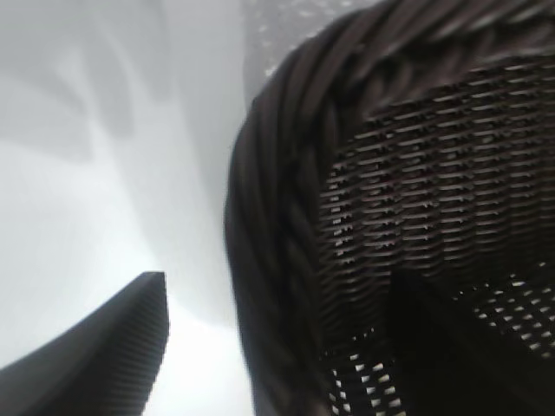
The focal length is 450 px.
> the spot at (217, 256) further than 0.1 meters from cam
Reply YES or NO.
YES.
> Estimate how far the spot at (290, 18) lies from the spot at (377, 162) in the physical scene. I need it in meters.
0.071 meters.
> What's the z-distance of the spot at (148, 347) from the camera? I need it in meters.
0.101 meters.
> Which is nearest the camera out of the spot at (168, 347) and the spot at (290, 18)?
The spot at (290, 18).
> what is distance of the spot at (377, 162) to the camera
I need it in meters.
0.198 meters.
